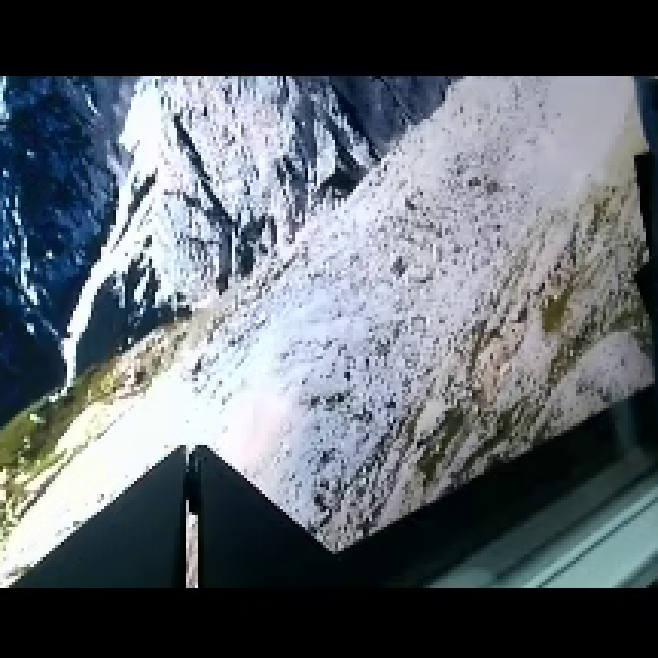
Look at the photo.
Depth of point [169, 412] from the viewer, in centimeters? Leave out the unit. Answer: 37.1
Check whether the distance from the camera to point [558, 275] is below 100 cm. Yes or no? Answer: yes
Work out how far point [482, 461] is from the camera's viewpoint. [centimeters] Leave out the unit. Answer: 53.5
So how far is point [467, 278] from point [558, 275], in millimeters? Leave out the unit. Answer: 118
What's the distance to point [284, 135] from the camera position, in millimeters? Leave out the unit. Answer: 425
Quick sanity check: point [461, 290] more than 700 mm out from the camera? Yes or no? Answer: no
